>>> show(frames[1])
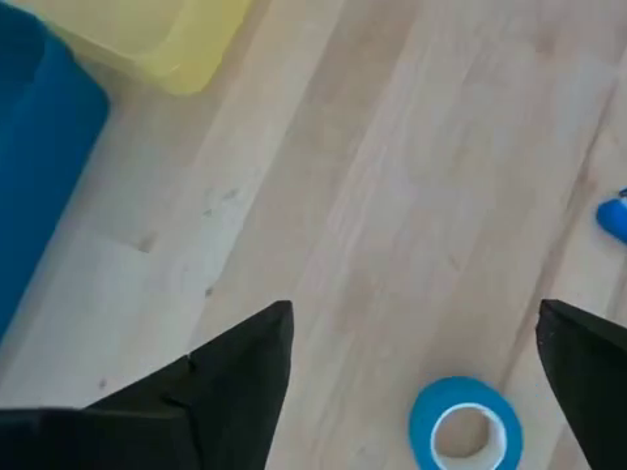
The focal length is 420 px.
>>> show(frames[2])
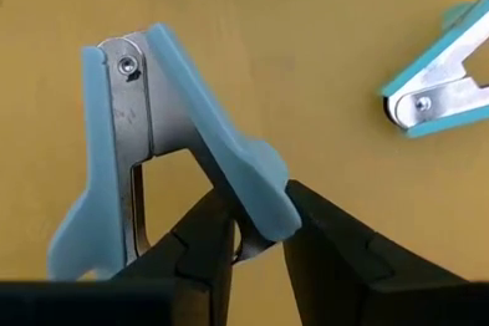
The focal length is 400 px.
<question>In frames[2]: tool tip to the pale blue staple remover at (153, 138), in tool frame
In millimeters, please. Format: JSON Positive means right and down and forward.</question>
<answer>{"right_mm": -24, "down_mm": -23, "forward_mm": -15}</answer>
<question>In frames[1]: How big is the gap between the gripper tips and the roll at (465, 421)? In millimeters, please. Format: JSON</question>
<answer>{"answer_mm": 179}</answer>
